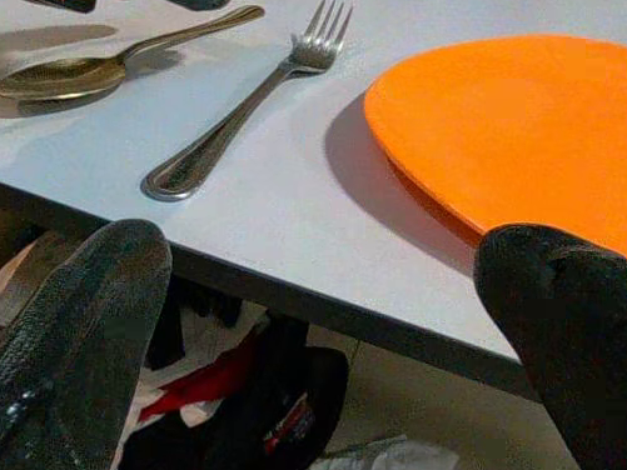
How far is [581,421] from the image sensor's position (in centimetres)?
7.6

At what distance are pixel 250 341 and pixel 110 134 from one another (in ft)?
1.875

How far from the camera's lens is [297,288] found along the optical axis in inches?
6.59

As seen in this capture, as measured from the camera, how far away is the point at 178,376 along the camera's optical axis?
2.216 ft

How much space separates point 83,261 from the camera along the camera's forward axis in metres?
0.075

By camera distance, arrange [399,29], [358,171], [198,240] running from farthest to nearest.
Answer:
[399,29] > [358,171] > [198,240]

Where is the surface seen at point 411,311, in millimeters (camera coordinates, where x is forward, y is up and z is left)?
(165, -25, -31)

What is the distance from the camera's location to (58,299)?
0.220ft

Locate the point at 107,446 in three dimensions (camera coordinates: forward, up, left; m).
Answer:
(0.073, -0.031, 0.030)

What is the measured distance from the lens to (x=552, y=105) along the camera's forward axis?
27.5 cm

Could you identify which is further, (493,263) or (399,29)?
(399,29)

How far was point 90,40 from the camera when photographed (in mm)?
275

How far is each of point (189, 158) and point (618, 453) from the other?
0.176 meters

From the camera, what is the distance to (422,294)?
171mm

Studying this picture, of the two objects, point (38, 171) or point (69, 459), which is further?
point (38, 171)

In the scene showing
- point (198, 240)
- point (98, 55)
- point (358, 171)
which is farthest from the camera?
point (98, 55)

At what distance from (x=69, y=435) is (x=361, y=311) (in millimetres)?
113

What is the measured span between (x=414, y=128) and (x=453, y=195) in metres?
0.051

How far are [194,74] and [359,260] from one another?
0.484 ft

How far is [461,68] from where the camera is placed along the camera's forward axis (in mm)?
282

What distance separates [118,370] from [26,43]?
0.848 feet

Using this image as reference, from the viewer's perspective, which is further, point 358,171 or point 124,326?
point 358,171

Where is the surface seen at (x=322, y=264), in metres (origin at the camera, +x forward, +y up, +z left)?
(0.176, -0.010, -0.003)
